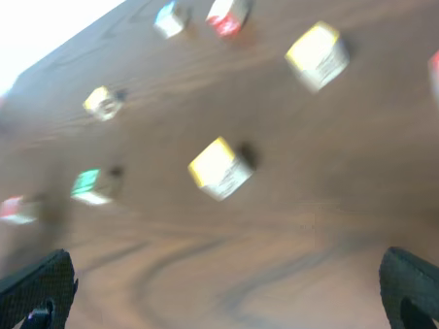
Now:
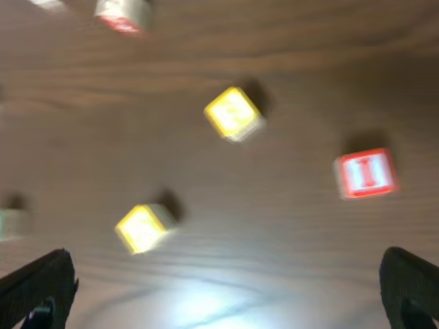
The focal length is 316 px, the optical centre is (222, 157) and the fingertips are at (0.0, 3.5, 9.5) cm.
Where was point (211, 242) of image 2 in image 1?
[282, 186]
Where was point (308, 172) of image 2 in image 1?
[400, 96]
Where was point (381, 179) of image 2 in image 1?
out of view
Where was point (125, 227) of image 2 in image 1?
[196, 163]
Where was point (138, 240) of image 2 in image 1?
[207, 172]
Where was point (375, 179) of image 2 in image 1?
out of view
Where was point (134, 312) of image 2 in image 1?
[192, 270]
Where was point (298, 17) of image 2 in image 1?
out of view
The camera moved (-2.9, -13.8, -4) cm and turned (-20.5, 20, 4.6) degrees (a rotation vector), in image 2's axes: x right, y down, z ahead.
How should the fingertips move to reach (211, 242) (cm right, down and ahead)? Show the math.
In image 1: (282, 186)
Lens distortion: small
Without the rotation = (282, 186) rotated by (20.5, -20, -4.6) degrees = (167, 69)
Parallax in y = 69 - 242 = -173 px
Pixels from centre = 69 - 157 = -88 px
Depth = (focal length * move down - pixels from centre * move ahead) / parallax = (316 * (-13.8) - (-88) * (-4)) / (-173) = (-4360.8 - 352) / (-173) = -4712.8 / (-173) = 27.2 cm
Right of the camera = (x - centre x) * depth / focal length = (211 - 222) * 27.2 / 316 = -0.9 cm
Down from the camera = (y - centre y) * depth / focal length = (242 - 157) * 27.2 / 316 = 7.3 cm
From the fingertips = (right, down, depth) - fingertips = (-0.9, 7.3, 27.2) - (0.0, 3.5, 9.5) = (-0.9, 3.8, 17.7) cm
Between the fingers? no
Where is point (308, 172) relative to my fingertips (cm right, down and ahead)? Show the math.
In image 1: (400, 96)
Lens distortion: small
Without the rotation = (400, 96) rotated by (20.5, -20, -4.6) degrees = (278, -31)
Parallax in y = -31 - 172 = -203 px
Pixels from centre = -31 - 157 = -188 px
Depth = (focal length * move down - pixels from centre * move ahead) / parallax = (316 * (-13.8) - (-188) * (-4)) / (-203) = (-4360.8 - 752) / (-203) = -5112.8 / (-203) = 25.2 cm
Right of the camera = (x - centre x) * depth / focal length = (308 - 222) * 25.2 / 316 = 6.9 cm
Down from the camera = (y - centre y) * depth / focal length = (172 - 157) * 25.2 / 316 = 1.2 cm
From the fingertips = (right, down, depth) - fingertips = (6.9, 1.2, 25.2) - (0.0, 3.5, 9.5) = (6.9, -2.3, 15.7) cm
Between the fingers? no
